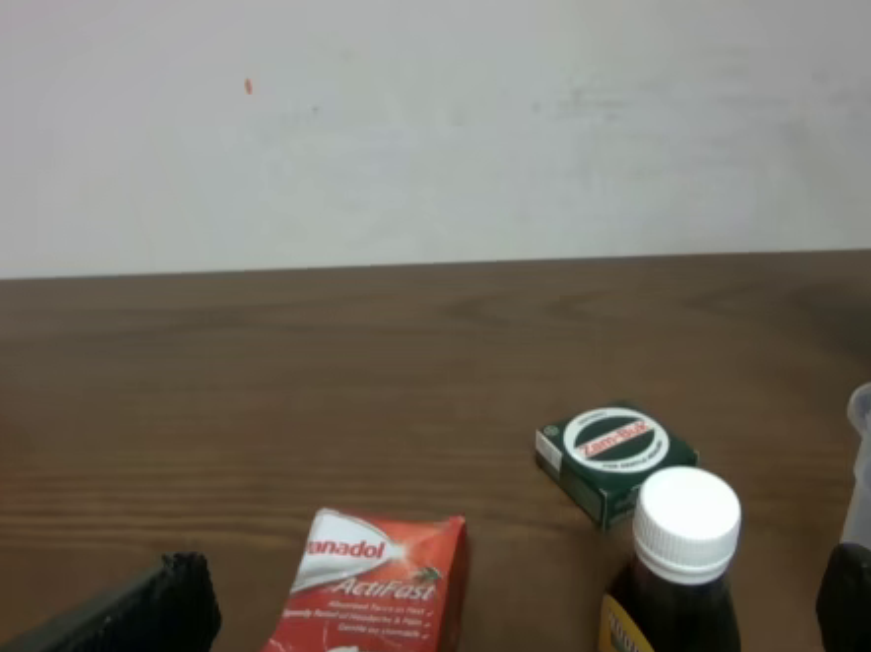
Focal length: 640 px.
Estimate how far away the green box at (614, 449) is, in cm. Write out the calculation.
True span ≈ 6.4 cm
Edges: (563, 489), (656, 419)
Apparent span = √((656 − 563)² + (489 − 419)²) = 116 px
Distance = focal length × true span ÷ apparent span = 640 × 6.4 ÷ 116 = 35.3 cm
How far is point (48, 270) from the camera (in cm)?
65.2
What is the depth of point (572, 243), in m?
0.617
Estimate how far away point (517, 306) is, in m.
0.545
